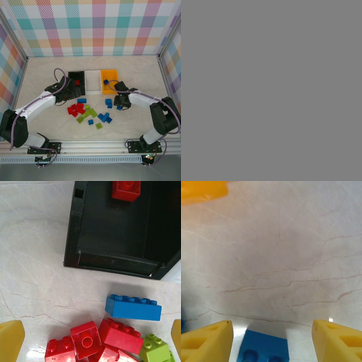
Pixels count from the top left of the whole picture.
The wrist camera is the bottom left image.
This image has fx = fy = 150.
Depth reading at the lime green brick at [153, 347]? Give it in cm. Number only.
18.3

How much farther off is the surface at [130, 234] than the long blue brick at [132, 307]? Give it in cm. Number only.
3.2

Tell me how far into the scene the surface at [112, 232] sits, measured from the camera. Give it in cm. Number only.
20.0

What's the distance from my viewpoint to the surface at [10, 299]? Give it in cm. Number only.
17.8

